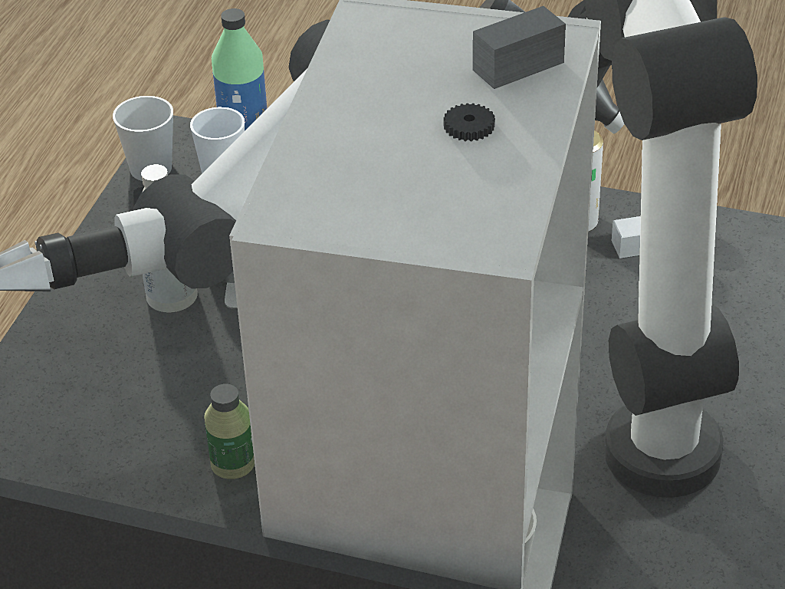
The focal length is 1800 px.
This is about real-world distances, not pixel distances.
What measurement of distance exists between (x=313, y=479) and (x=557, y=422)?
43.9cm

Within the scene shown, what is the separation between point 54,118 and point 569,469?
1.982 metres

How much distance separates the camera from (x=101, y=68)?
374.3cm

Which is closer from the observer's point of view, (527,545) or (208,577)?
(208,577)

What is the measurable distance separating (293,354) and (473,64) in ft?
0.957

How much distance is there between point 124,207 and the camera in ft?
7.690

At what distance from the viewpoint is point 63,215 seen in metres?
3.383

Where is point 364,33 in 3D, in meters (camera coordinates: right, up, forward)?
(-0.024, 0.224, 1.549)

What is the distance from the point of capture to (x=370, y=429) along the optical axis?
4.749ft

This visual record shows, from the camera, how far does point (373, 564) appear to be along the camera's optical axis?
1.535 metres

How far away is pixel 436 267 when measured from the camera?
4.320 feet

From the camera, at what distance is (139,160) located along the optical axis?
7.728 ft

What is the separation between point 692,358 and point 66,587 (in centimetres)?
66.6

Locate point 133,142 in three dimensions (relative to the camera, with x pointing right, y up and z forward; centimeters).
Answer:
(-33.4, 19.7, 233.1)

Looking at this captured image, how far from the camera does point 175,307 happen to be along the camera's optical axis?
218.5 centimetres

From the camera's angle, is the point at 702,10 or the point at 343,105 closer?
the point at 343,105

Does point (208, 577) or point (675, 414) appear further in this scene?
point (675, 414)
